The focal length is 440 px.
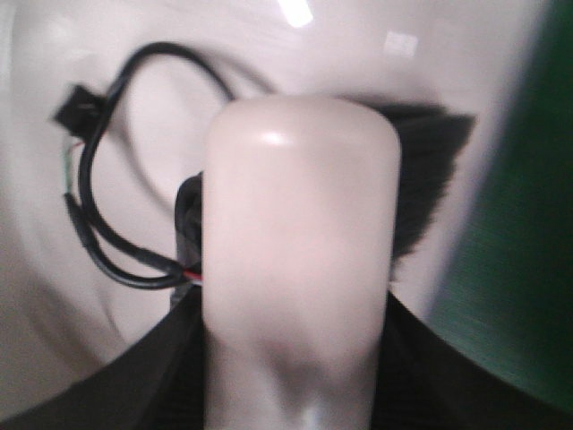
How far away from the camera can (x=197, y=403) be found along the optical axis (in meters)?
0.088

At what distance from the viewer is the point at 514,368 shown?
153 mm

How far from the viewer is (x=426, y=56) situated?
12.2cm

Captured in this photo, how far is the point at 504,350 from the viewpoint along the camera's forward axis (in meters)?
0.151

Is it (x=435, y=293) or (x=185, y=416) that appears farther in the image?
(x=435, y=293)

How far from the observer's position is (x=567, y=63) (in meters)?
0.115

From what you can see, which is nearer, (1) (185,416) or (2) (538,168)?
(1) (185,416)

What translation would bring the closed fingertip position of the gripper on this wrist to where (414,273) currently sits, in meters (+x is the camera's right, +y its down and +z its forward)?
(0.042, -0.006, 0.028)

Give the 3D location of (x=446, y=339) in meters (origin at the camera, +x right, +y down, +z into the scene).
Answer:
(0.056, 0.049, 0.157)

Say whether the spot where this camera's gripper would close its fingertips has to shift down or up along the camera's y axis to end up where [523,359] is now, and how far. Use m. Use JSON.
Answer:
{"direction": "down", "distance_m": 0.023}

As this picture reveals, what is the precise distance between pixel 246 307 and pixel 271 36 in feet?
0.393

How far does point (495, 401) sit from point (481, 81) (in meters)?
0.085

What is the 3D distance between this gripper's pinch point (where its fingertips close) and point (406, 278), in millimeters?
53

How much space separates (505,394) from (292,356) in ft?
0.133

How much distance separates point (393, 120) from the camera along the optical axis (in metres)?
0.144

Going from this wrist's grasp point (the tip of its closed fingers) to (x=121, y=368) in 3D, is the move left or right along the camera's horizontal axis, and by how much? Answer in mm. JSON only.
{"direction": "left", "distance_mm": 28}

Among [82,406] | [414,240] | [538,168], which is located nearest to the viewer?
[82,406]

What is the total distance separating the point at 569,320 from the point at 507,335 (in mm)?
19

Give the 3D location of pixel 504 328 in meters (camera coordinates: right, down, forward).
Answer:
(0.072, 0.042, 0.148)

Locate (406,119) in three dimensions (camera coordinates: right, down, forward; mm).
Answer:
(37, -25, 135)

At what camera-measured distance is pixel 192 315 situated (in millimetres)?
94

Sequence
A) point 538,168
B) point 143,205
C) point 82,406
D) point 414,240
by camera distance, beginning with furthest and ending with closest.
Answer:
point 143,205, point 414,240, point 538,168, point 82,406

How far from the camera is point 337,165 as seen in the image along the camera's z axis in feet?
0.284

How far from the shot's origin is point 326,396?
0.093m

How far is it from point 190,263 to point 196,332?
0.088 metres

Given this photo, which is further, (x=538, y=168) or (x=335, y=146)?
(x=538, y=168)

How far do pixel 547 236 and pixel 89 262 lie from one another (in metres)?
0.218
